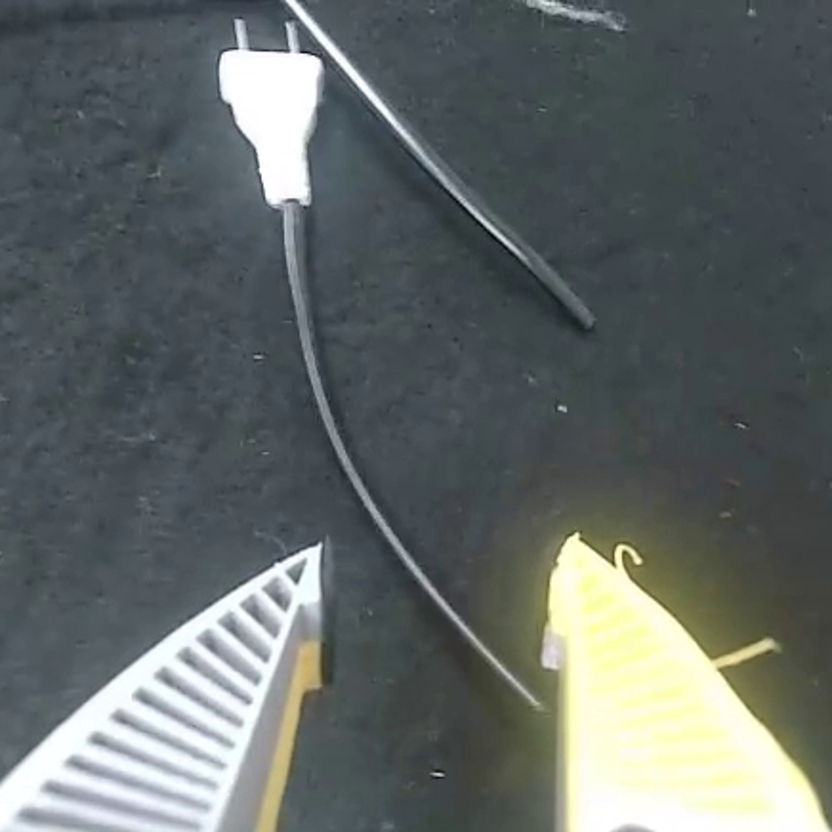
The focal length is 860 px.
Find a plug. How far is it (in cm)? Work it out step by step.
Position in the image: (270, 86)
Edges: (233, 113), (315, 113)
Span in the image = 315 - 233 = 82 px
Real span ≈ 1.9 cm
Depth = focal length × real span / span in the image = 860 × 1.9 / 82 = 19.9 cm
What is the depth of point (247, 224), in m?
0.200
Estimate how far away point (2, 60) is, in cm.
20.6
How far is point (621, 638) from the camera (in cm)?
10.1
